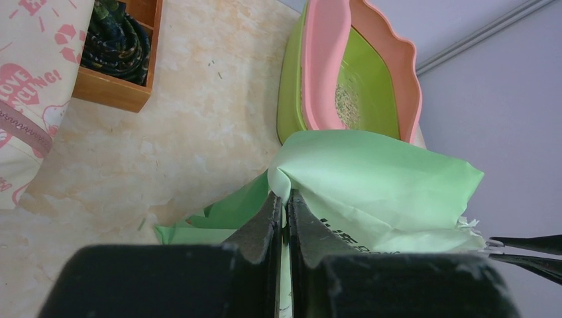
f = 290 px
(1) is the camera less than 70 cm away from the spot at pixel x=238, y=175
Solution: Yes.
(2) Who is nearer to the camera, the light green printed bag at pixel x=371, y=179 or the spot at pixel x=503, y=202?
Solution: The light green printed bag at pixel x=371, y=179 is closer to the camera.
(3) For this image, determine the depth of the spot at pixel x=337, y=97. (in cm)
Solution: The camera is 62.7 cm from the spot at pixel x=337, y=97.
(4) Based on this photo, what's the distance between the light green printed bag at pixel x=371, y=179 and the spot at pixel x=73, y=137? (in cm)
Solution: Approximately 29.8 cm.
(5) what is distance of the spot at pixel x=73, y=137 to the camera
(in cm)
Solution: About 28.7 cm from the camera.
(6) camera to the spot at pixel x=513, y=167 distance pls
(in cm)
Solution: Roughly 76.7 cm from the viewpoint.
